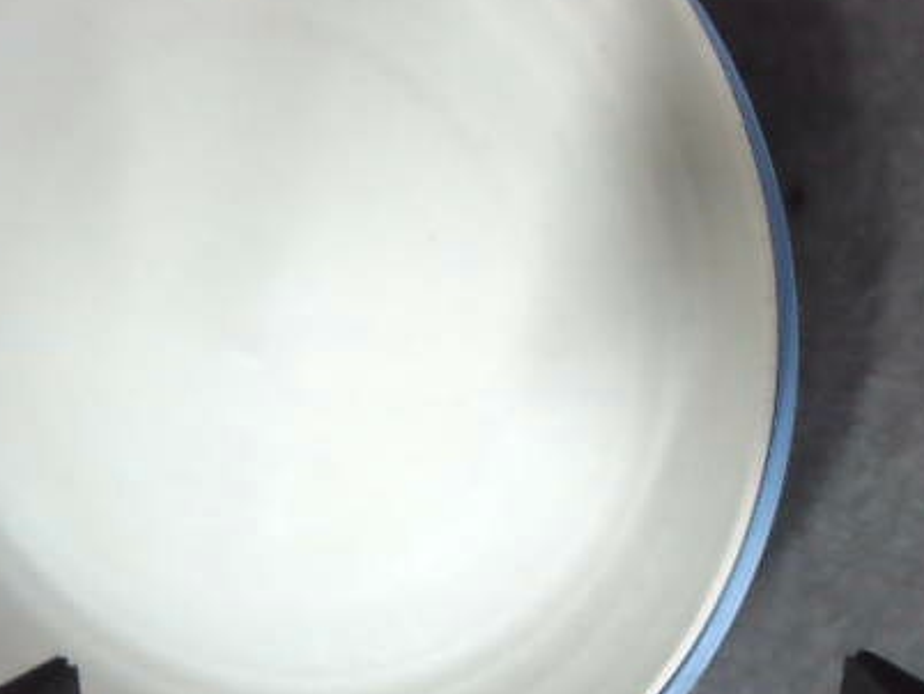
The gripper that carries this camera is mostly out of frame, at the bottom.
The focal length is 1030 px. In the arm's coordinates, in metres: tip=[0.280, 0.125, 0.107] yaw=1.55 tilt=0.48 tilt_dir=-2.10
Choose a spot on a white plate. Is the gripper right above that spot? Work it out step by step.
White plate: at (253, 288)
Going straight down, the gripper lands at: (626, 554)
Gap right in the image ≈ -0.079 m
Gap up in the image ≈ 0.046 m
Image right, in the arm's axes = (cos(yaw), sin(yaw)) = (cos(1.55), sin(1.55)) = (0.021, 1.000)
Image up, in the arm's axes = (-sin(yaw), cos(yaw)) = (-1.000, 0.021)
Move = gap right · image right + gap up · image up = -0.079 · (0.021, 1.000) + 0.046 · (-1.000, 0.021) = (-0.048, -0.078) m
Target = tip + move = (0.280, 0.125) + (-0.048, -0.078) = (0.232, 0.047) m
Distance to move = √((-0.048)² + (-0.078)²) = 0.092 m
Lined up (within 0.02 m)? 0.092 ≥ 0.02, so no
